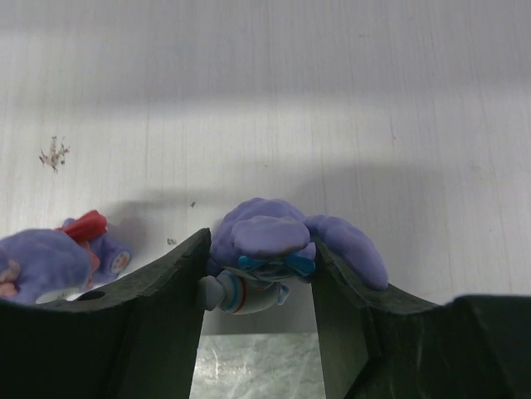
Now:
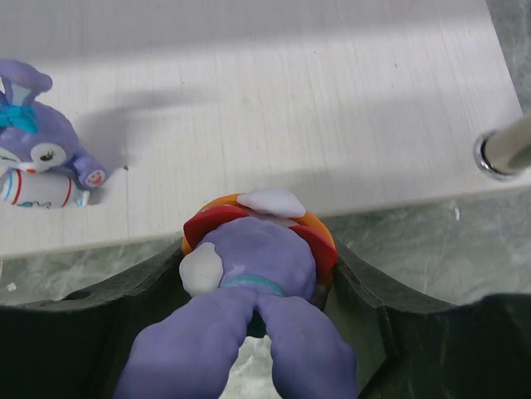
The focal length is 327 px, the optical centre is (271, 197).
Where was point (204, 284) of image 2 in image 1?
moved
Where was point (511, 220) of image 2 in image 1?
out of view
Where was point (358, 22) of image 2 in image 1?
out of view
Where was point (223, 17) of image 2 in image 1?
[443, 54]
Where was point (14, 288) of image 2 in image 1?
hidden
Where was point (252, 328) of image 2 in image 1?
on the gripper
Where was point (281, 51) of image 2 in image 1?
[520, 104]
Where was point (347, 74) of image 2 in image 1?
out of view
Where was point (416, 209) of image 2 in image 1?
out of view
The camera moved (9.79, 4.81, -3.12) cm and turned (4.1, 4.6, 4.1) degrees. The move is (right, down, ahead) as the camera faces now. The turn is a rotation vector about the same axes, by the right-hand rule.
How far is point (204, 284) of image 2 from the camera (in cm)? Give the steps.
Same point in image 1: it moved, so can't triangulate
Depth ≈ 8.9 cm
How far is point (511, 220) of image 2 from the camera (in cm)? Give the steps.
Same point in image 1: out of view, so can't triangulate
Depth ≈ 24.3 cm
